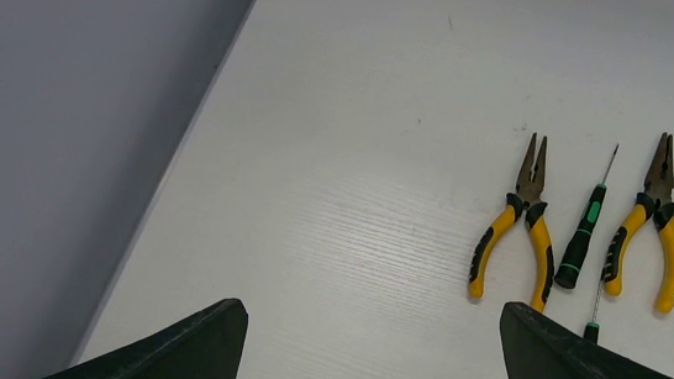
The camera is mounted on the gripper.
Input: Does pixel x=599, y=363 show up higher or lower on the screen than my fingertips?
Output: lower
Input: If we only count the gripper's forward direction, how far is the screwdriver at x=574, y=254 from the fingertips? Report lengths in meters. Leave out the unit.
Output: 0.166
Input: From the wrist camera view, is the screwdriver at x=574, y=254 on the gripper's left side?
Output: no
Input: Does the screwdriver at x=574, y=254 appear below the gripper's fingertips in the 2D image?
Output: no
